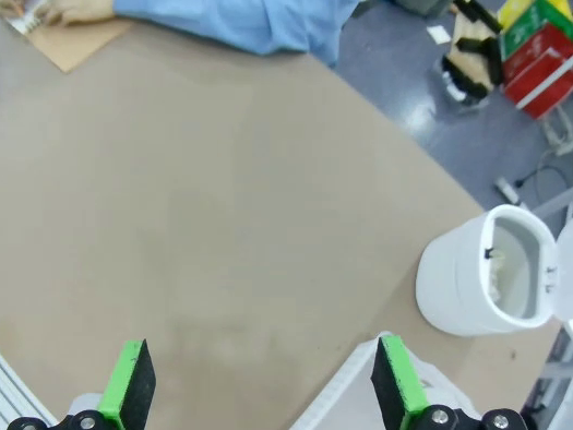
Q1. Measured from the camera, is point (440, 143) farther than point (26, 132)?
A1. yes

Q2. In three-dimensional space, how far apart are point (325, 395) and point (26, 132)? I need it in cm. Roughly is fine.
A2. 51 cm

Q3. distance camera point (66, 370)
I need it in cm. Roughly is fine.
A3. 38 cm

Q4. Compare point (224, 331) with point (545, 182): which one is closer to the camera?
A4. point (224, 331)

Q5. I'd like to know the distance between point (224, 331) and point (66, 370). I need it in cm. Roughly is fine.
A5. 19 cm

